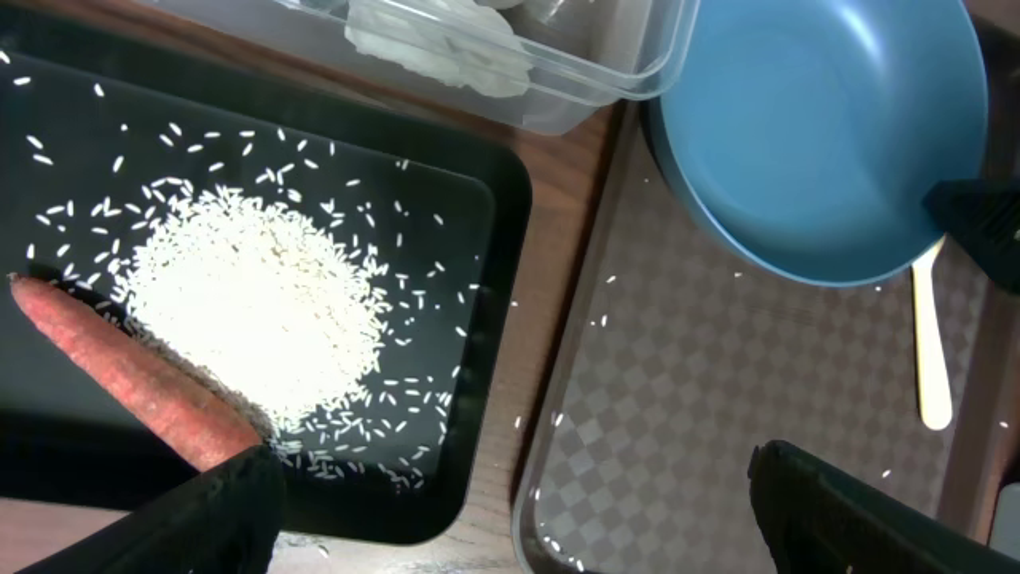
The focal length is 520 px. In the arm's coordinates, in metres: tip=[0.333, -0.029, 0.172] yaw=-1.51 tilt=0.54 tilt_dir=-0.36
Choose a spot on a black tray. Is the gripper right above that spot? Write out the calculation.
Black tray: at (83, 456)
Where the gripper would land: (431, 362)
Gap right in the image ≈ -0.157 m
Gap up in the image ≈ -0.041 m
Image right, in the arm's axes = (cos(yaw), sin(yaw)) = (cos(-1.51), sin(-1.51)) = (0.061, -0.998)
Image up, in the arm's axes = (-sin(yaw), cos(yaw)) = (0.998, 0.061)
Move = gap right × image right + gap up × image up = -0.157 × (0.061, -0.998) + (-0.041) × (0.998, 0.061) = (-0.050, 0.154) m
Goal = tip + move = (0.333, -0.029) + (-0.050, 0.154) = (0.283, 0.125) m
Length of the move = √((-0.050)² + 0.154²) = 0.162 m
Lined up (within 0.02 m)? 0.162 ≥ 0.02, so no
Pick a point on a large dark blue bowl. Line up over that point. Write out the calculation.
Large dark blue bowl: at (819, 117)
Where the gripper would land: (431, 362)
Gap right in the image ≈ 0.236 m
Gap up in the image ≈ 0.148 m
Image right, in the arm's axes = (cos(yaw), sin(yaw)) = (cos(-1.51), sin(-1.51)) = (0.061, -0.998)
Image up, in the arm's axes = (-sin(yaw), cos(yaw)) = (0.998, 0.061)
Move = gap right × image right + gap up × image up = 0.236 × (0.061, -0.998) + 0.148 × (0.998, 0.061) = (0.162, -0.226) m
Goal = tip + move = (0.333, -0.029) + (0.162, -0.226) = (0.495, -0.255) m
Length of the move = √(0.162² + (-0.226)²) = 0.278 m
Lined up before moving (within 0.02 m)? 0.278 ≥ 0.02, so no
